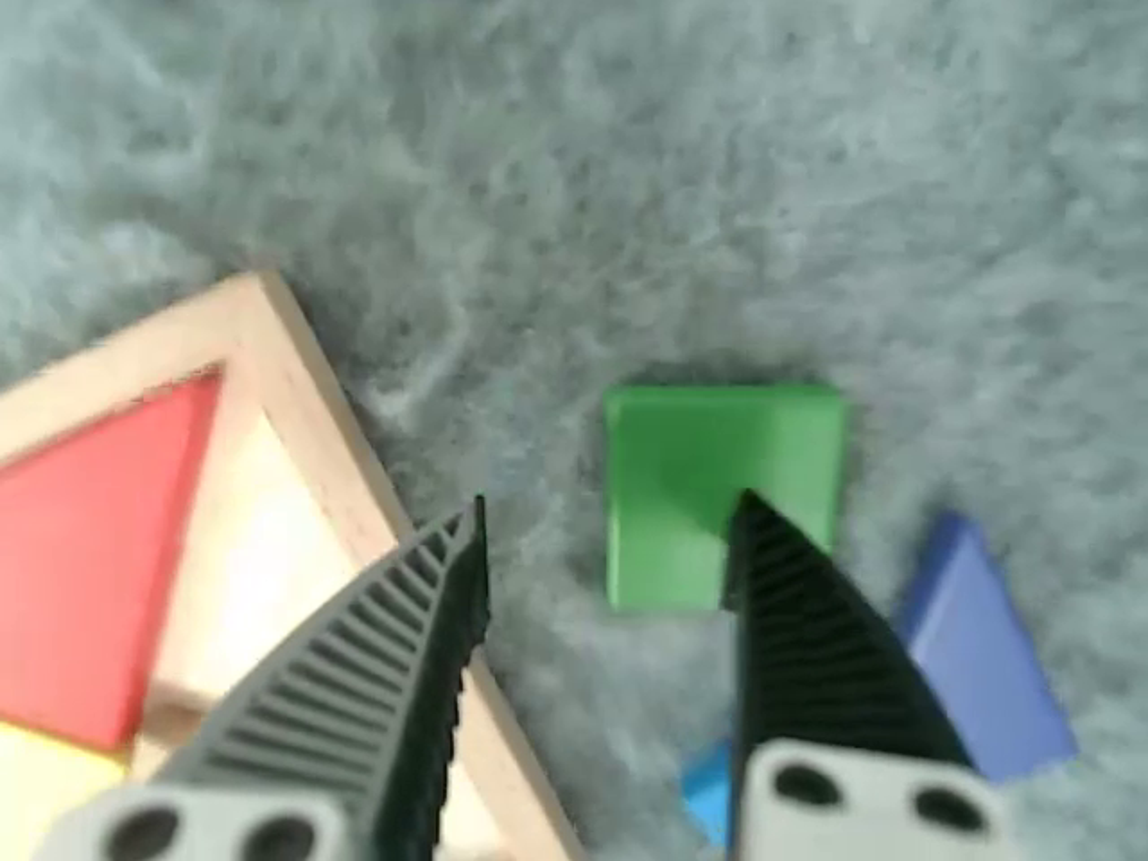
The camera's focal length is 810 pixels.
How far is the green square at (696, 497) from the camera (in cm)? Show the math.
Actual size ~ 3.5 cm
Edges: (608, 499), (837, 496)
Size in the image = sqrt((837 - 608)**2 + (499 - 496)**2) = 229 px
Distance from the camera = focal length * actual size / size in the image = 810 * 3.5 / 229 = 12.4 cm
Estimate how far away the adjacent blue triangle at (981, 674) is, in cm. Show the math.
Actual size ~ 4.1 cm
Edges: (925, 551), (1027, 773)
Size in the image = sqrt((1027 - 925)**2 + (773 - 551)**2) = 244 px
Distance from the camera = focal length * actual size / size in the image = 810 * 4.1 / 244 = 13.6 cm
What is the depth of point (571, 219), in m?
0.121
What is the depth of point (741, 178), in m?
0.119
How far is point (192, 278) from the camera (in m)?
0.125
